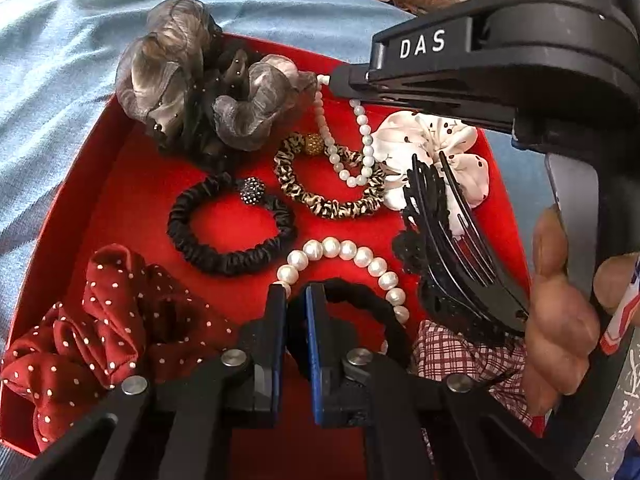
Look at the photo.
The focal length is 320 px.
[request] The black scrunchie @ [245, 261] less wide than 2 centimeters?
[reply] no
